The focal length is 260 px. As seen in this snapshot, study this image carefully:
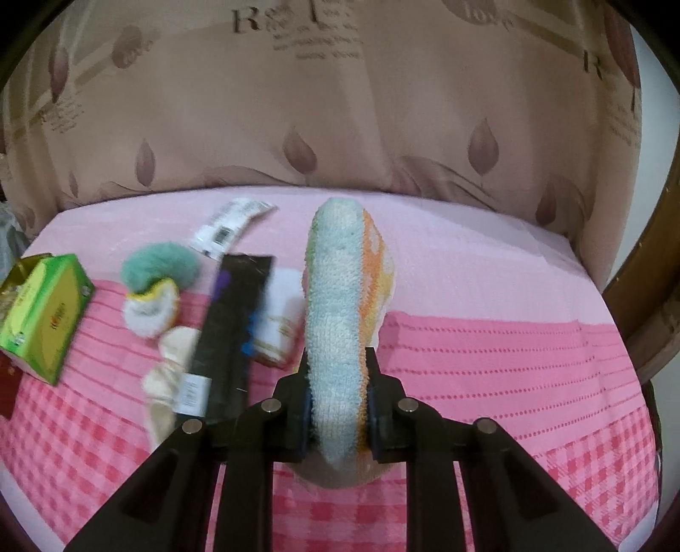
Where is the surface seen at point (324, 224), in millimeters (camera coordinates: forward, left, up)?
(108, 6, 27)

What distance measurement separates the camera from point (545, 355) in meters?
0.18

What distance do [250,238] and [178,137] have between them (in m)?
0.23

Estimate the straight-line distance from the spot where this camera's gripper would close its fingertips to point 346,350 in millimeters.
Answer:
42

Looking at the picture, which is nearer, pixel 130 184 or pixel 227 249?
pixel 227 249

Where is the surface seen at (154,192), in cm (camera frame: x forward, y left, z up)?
(36.4, 33.4, 17.3)

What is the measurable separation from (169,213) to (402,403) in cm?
39.4

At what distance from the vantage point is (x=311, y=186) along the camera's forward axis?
35.5 cm

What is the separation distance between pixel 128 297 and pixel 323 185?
28.6 cm

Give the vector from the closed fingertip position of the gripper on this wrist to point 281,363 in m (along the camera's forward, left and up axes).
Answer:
(0.044, 0.041, -0.015)

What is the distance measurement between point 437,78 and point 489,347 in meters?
0.31

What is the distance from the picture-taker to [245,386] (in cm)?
14.1

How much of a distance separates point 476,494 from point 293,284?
183 millimetres

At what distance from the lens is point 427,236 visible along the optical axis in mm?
287

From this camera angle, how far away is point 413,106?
0.863ft

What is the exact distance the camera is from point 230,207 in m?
0.29

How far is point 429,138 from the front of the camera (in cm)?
29.3

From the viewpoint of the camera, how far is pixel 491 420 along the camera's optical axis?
0.06 meters

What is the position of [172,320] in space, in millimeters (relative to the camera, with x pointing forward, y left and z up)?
(180, 134, -26)

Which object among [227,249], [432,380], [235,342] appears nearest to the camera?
[235,342]

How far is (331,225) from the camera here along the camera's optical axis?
10.7 cm

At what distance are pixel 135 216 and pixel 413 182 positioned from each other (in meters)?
0.44

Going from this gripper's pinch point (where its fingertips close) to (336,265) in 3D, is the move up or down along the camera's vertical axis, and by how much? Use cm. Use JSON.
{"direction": "up", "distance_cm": 4.5}

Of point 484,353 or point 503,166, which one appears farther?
point 503,166

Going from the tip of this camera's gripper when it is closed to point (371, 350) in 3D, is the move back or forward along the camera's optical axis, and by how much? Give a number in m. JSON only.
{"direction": "back", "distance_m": 0.029}

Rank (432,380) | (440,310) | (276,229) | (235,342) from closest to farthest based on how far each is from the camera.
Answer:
(235,342)
(432,380)
(440,310)
(276,229)

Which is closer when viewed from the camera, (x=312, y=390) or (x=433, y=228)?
(x=312, y=390)
